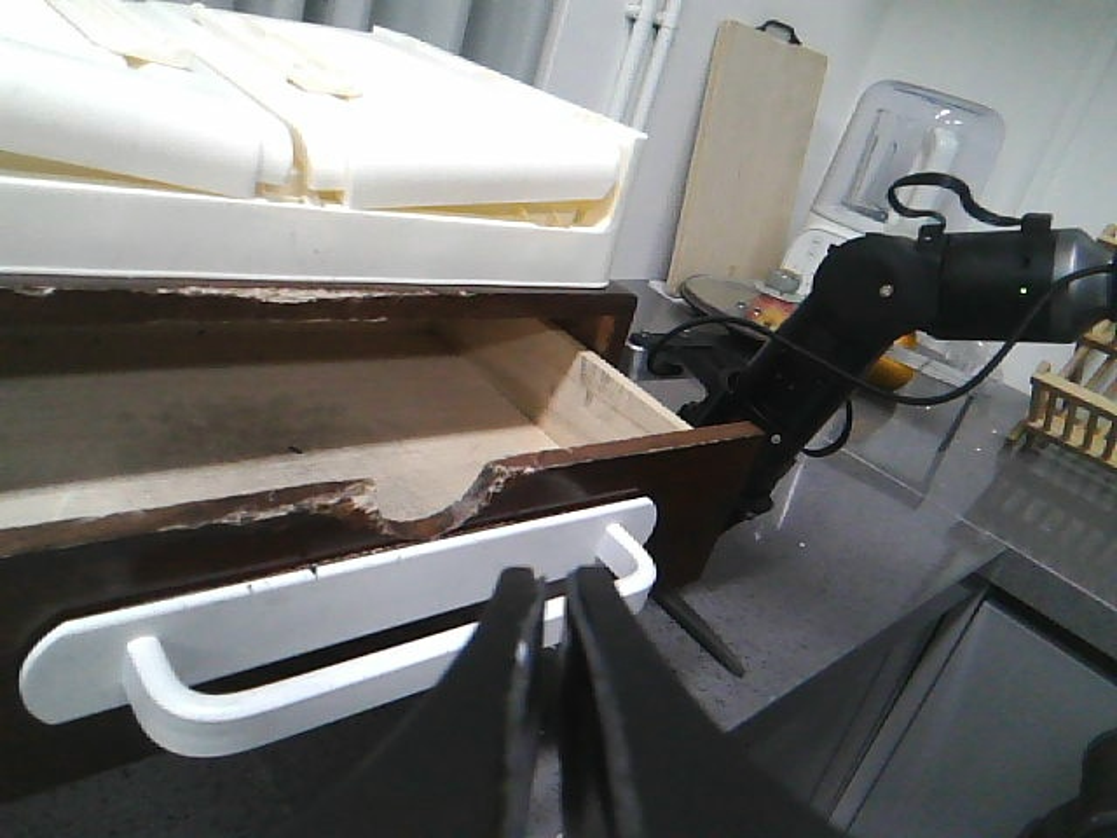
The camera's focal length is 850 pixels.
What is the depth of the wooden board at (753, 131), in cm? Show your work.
Physical size ≈ 30.9 cm
Opposite edges: (721, 276), (774, 37)
Size in the image = √((774 - 721)² + (276 - 37)²) = 245 px
Distance from the camera = focal length × physical size / size in the image = 850 × 30.9 / 245 = 107.2 cm
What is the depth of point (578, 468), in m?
0.283
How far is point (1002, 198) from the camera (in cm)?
115.6
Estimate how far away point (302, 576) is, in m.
0.224
